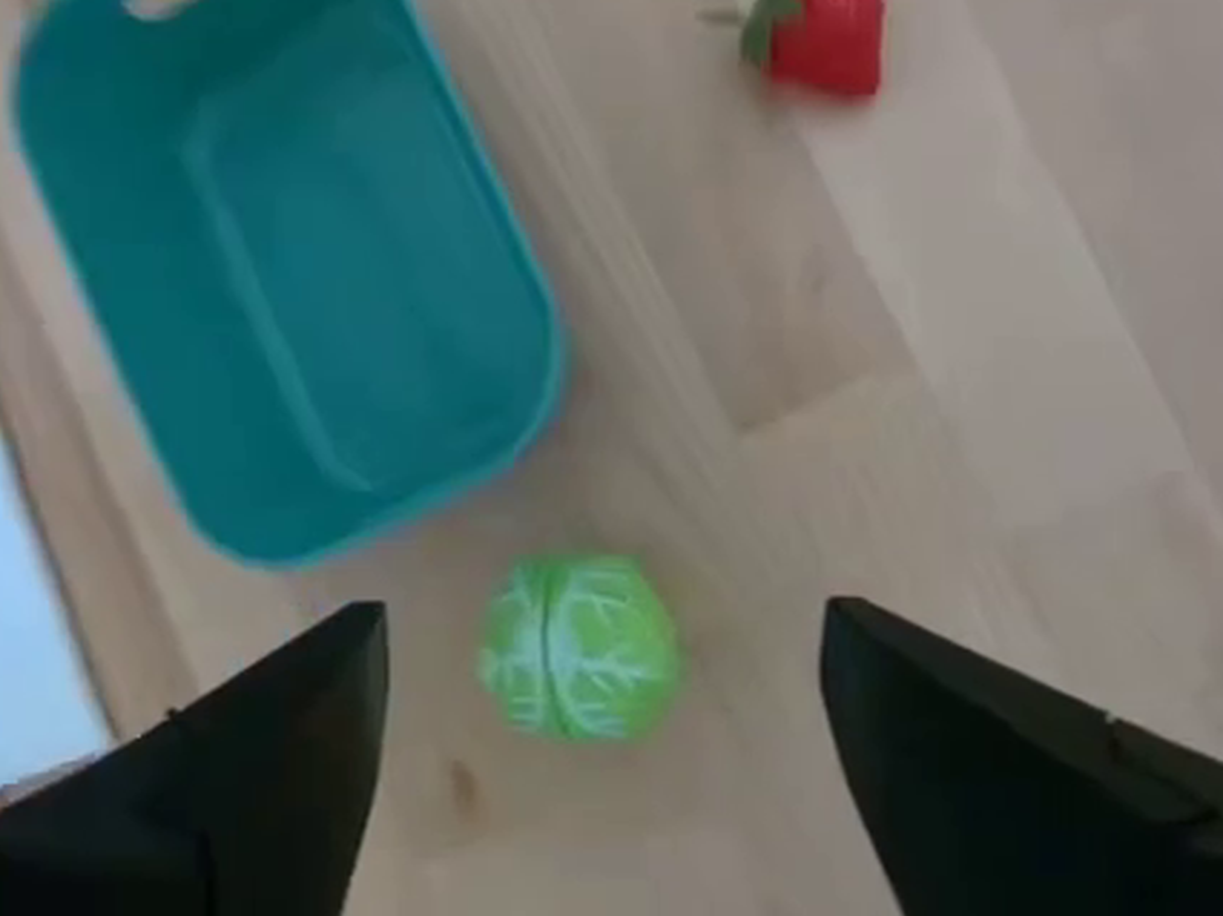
The teal tub at 320,300 is the destination. Which way should the round light-green produce be pushed: left or right?
1) right 2) left
2

Taking the teal tub at 320,300 as the fixed target, in which direction, right or left, must the small red strawberry at 811,41 travel within the frame?
1) right 2) left
2

Is the round light-green produce narrower than 3 centimetres or not?
1) Yes 2) No
2

Taking the small red strawberry at 811,41 as the starting point, is the round light-green produce up or down in the frame?
1) up 2) down
2

